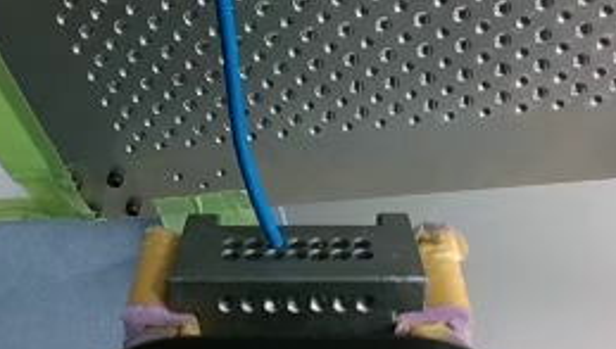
Q1. What is the distance between the camera and the surface at (462, 115)?
A1. Approx. 418 millimetres

Q2. What is the distance between the camera and the surface at (13, 81)?
A2. Approx. 416 millimetres

Q3. What is the distance between the camera and the surface at (172, 84)?
A3. Approx. 412 millimetres

Q4. What is the distance between the camera and the surface at (488, 240)?
A4. Approx. 516 millimetres

